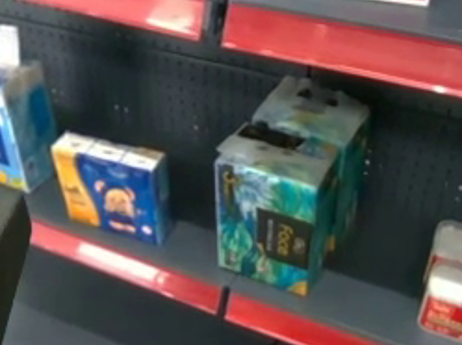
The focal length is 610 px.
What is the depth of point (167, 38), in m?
0.916
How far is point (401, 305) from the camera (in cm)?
78.3
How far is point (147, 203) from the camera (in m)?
0.816
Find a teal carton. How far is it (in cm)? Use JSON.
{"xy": [277, 195], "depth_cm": 70.3}
